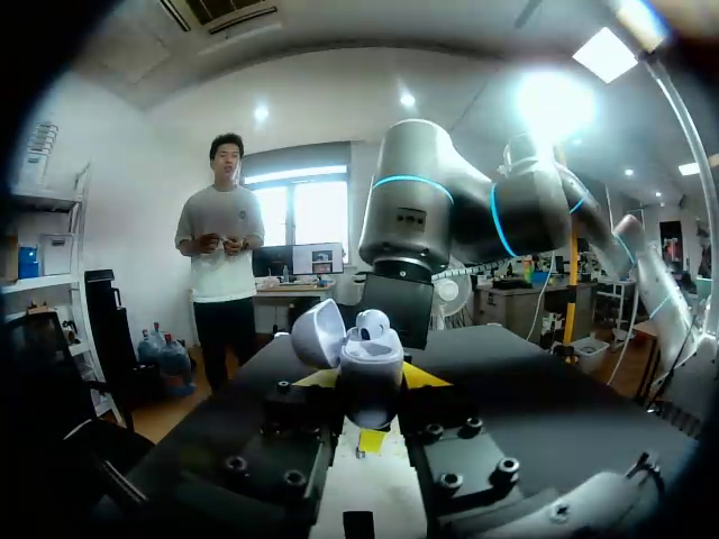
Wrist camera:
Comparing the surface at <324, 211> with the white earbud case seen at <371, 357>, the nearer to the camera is the white earbud case seen at <371, 357>.
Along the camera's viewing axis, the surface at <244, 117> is 1.87 m out.
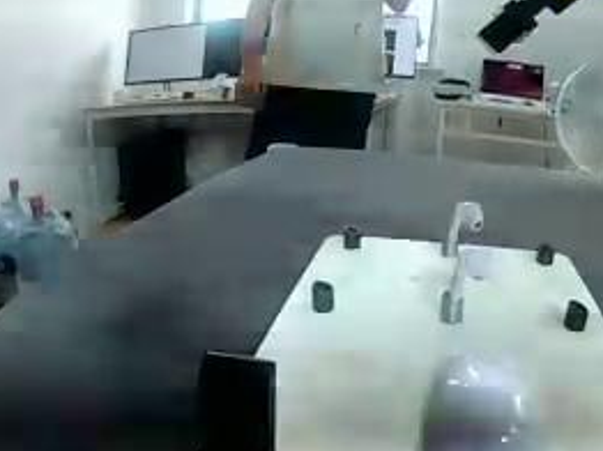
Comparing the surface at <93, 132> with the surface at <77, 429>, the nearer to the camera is the surface at <77, 429>.
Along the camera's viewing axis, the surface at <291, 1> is 1.25 m out.
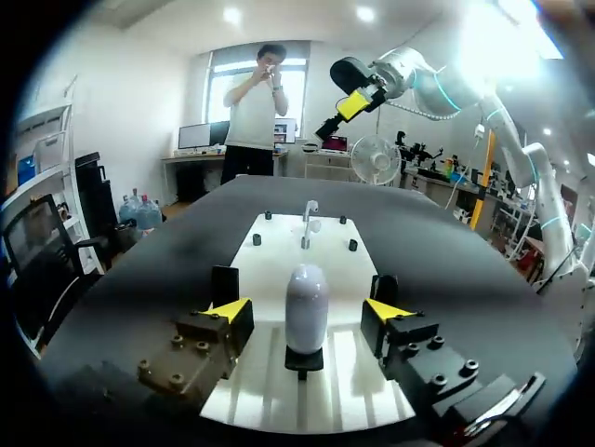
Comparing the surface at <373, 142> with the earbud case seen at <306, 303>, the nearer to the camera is the earbud case seen at <306, 303>.
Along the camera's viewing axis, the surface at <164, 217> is 1.83 m out.
